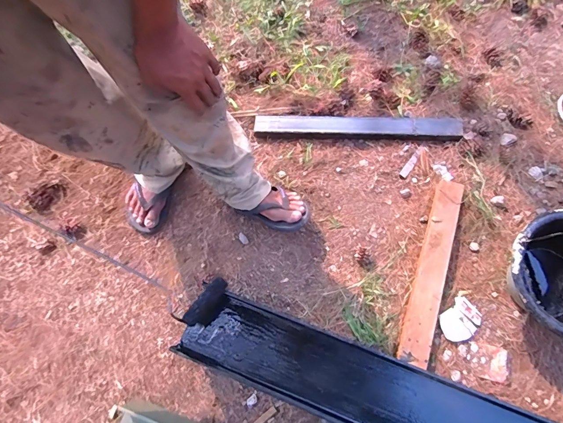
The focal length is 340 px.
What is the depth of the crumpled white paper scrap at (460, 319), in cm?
79.8
